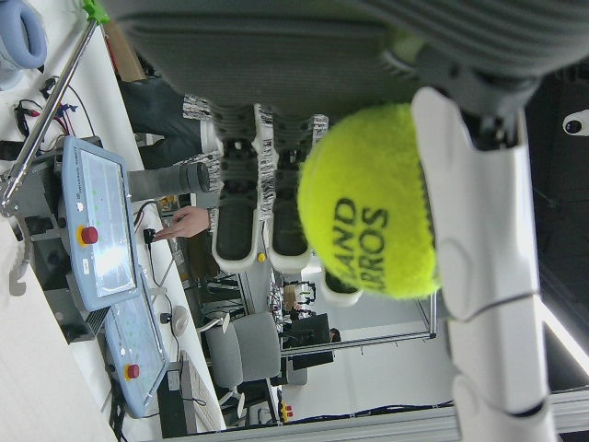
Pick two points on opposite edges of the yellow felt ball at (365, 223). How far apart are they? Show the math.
Actual size ~ 4.8 cm
Edge pixels: (348, 116), (377, 293)
Size in the image = sqrt((377 - 348)**2 + (293 - 116)**2) = 179 px
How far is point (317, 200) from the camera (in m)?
0.111
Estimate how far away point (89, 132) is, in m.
0.977
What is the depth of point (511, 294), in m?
0.075
